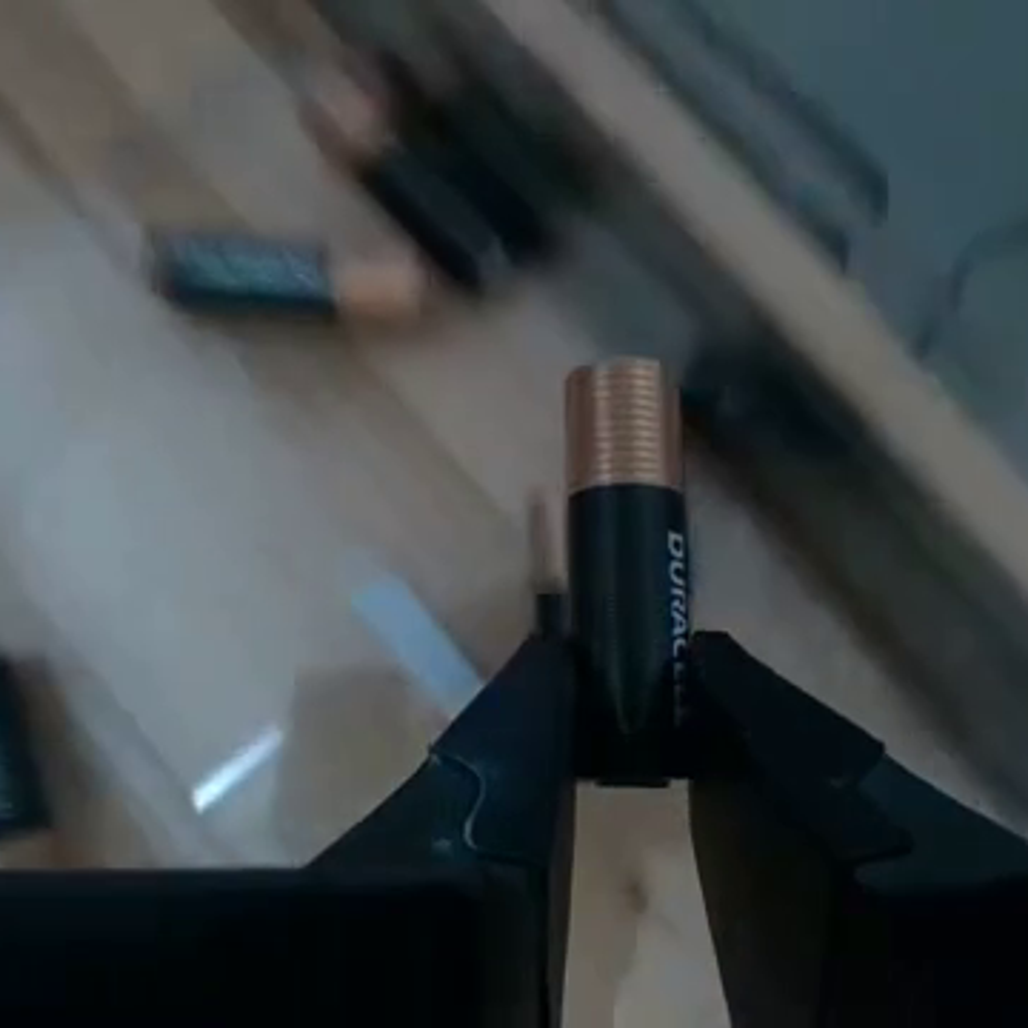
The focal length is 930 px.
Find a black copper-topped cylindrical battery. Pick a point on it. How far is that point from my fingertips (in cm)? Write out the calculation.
Where the fingertips would meet: at (620, 678), depth ≈ 10.9 cm
Black copper-topped cylindrical battery: at (626, 504), depth ≈ 10.2 cm
Ahead = object depth − fingertip depth = 10.2 − 10.9 = -0.7 cm
Right of the fingertips ≈ 0.0 cm
Down from the fingertips ≈ -2.0 cm
Straight-line distance = √(ahead² + right² + down²) = √((-0.7)² + 0.0² + (-2.0)²) = 2.1 cm
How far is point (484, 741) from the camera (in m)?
0.077
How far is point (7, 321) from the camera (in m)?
0.187
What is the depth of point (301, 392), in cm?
18.2
